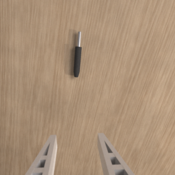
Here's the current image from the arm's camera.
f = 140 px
Query: What is the Euclidean distance between the point at (48,5) and the plug @ (77,56) in inches? Reply in plain English.
Result: Measured in 3D, the distance from the point at (48,5) to the plug @ (77,56) is 2.6 inches.
Query: What is the Euclidean distance between the point at (8,83) and the point at (119,21) in inches? Reply in plain English.
Result: Measured in 3D, the distance from the point at (8,83) to the point at (119,21) is 6.4 inches.
Query: What is the Euclidean distance between the point at (141,52) and the point at (103,100) in inches? Reply in plain English.
Result: Measured in 3D, the distance from the point at (141,52) to the point at (103,100) is 3.2 inches.
